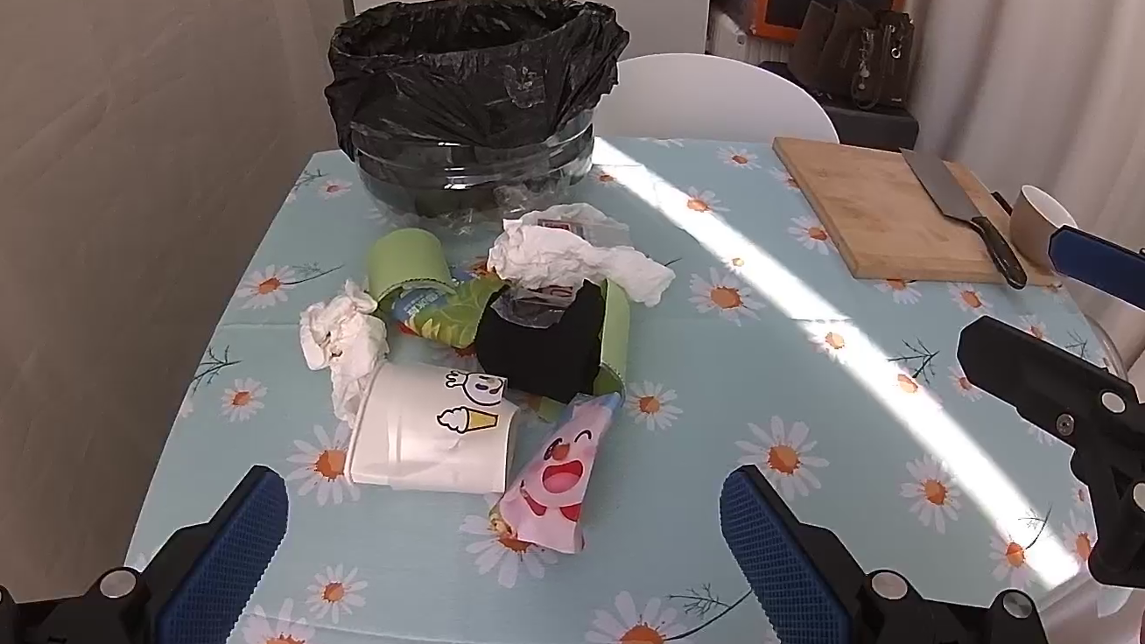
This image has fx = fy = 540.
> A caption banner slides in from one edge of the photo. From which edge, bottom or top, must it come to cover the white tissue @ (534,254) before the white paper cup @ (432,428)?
top
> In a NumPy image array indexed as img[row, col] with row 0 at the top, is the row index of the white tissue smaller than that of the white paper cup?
yes
